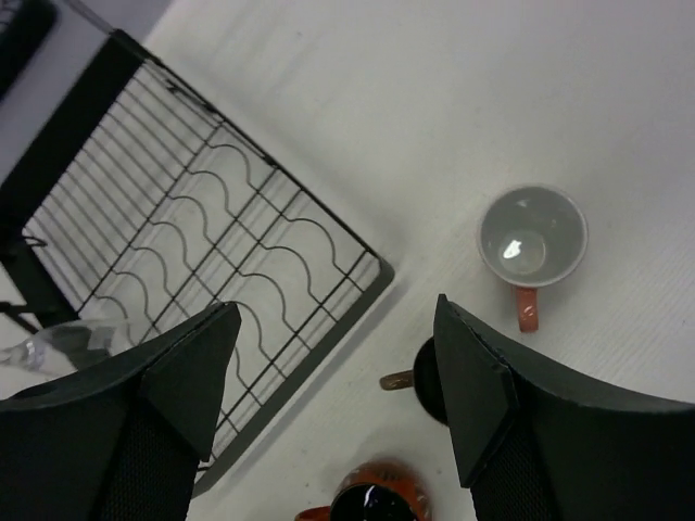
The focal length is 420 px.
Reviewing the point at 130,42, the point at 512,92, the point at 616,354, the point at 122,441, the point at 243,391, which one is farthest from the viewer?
the point at 130,42

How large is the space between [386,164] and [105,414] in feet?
1.186

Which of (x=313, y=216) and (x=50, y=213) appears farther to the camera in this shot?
(x=50, y=213)

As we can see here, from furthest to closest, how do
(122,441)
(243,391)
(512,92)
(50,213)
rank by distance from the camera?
(50,213)
(243,391)
(512,92)
(122,441)

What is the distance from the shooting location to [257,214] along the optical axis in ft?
1.415

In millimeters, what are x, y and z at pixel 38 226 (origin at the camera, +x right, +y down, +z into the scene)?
(-394, -47, 522)

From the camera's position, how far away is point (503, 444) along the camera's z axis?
3.74 inches

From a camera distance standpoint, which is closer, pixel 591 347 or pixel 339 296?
pixel 591 347

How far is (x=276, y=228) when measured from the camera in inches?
16.67

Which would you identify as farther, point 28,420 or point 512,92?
point 512,92

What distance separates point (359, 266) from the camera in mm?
392

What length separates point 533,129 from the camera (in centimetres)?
36.9

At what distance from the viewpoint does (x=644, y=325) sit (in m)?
0.324

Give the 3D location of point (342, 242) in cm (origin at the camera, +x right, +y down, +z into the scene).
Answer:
(-1.1, -2.0, 40.0)

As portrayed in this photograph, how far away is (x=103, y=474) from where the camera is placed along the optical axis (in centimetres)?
7.5

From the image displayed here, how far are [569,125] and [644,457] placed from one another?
14.53 inches

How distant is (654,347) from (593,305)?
5.1 cm

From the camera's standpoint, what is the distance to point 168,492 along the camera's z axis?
0.330 ft

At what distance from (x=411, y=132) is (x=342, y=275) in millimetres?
150

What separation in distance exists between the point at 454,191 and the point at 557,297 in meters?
0.126

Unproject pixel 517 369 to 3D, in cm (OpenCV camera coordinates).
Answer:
(3.5, 2.3, 9.1)

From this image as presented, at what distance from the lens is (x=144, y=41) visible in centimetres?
53.3

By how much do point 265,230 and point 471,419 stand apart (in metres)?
0.344
